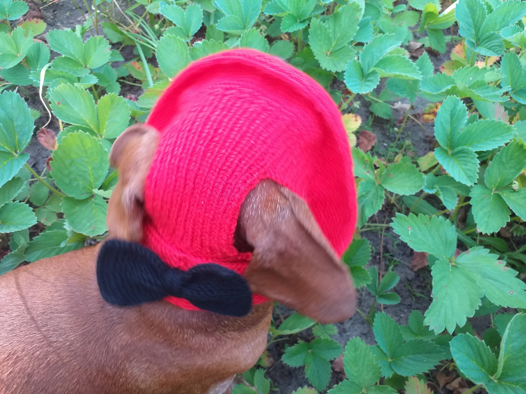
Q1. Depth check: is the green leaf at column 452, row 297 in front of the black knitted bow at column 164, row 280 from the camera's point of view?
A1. no

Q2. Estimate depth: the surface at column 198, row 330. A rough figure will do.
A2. about 0.40 m

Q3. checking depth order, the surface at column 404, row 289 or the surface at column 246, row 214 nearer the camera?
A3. the surface at column 246, row 214

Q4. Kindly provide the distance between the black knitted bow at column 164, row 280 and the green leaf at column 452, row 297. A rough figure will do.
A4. about 0.30 m

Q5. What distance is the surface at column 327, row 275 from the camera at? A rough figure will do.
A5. about 0.31 m

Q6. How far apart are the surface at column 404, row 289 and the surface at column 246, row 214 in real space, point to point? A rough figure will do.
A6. about 0.47 m

